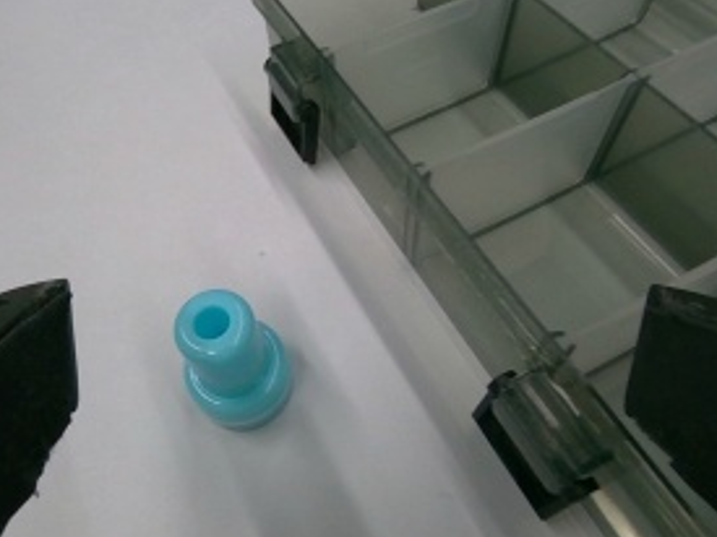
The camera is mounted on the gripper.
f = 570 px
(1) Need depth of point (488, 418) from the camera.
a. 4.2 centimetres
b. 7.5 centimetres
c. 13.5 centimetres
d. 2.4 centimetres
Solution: c.
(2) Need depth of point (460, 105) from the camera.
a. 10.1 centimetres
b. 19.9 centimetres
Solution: b.
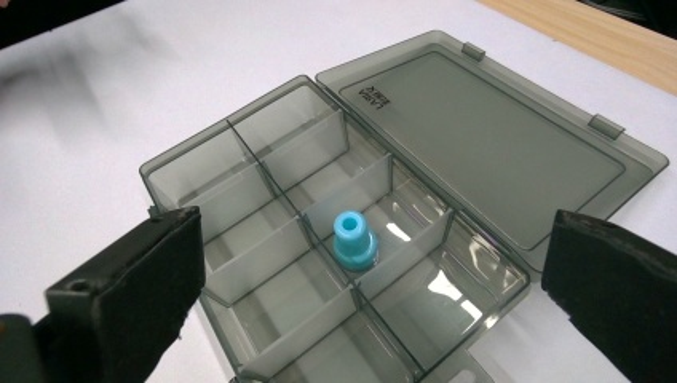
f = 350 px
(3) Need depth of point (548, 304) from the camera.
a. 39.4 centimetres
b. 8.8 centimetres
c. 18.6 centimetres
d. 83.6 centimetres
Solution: c.
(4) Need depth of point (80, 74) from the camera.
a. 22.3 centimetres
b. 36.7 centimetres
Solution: b.
